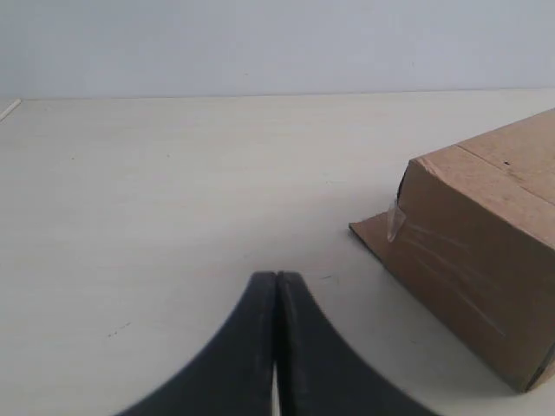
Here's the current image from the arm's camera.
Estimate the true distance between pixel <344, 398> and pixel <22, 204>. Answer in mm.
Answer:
456 mm
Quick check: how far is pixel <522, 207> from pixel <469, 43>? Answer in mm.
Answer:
463 mm
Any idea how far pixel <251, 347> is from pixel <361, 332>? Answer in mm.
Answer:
248 mm
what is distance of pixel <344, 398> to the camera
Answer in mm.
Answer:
63 mm
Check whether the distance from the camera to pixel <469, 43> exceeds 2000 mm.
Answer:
No
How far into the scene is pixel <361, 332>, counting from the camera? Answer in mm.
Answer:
306 mm
